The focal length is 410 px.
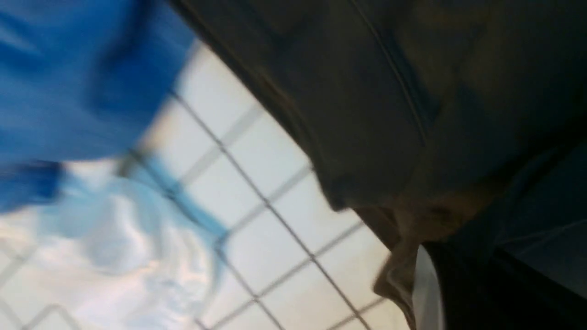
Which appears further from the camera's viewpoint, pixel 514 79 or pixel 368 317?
pixel 368 317

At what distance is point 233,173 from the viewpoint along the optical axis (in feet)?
0.755

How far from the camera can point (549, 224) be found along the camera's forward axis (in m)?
0.179

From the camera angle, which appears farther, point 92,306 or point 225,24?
point 92,306

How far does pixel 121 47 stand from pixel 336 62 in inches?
3.90

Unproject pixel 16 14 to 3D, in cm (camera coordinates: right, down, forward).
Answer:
(-11.3, -6.3, 16.8)

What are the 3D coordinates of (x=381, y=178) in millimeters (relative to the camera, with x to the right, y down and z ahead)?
(43, 4, 206)

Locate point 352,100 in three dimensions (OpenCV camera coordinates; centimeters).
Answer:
(2.8, -3.3, 19.7)

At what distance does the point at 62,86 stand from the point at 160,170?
0.246 ft

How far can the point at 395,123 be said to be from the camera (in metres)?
0.196

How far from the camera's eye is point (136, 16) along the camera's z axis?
19.1 cm

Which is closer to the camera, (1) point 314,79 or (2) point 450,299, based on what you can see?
(2) point 450,299

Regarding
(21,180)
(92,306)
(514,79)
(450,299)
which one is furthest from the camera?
(92,306)

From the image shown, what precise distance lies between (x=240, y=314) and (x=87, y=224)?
105mm

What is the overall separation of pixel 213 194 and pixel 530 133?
0.162 metres

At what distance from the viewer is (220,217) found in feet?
0.790

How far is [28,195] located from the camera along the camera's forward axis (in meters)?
0.214

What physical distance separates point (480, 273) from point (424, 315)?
0.020 meters

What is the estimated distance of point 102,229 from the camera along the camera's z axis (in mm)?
217

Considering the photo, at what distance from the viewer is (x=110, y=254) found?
0.224 meters

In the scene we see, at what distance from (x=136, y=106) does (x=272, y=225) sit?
0.311 feet

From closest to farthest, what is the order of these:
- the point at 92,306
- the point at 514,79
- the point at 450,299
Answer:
the point at 450,299 → the point at 514,79 → the point at 92,306

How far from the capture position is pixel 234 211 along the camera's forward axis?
0.778 feet
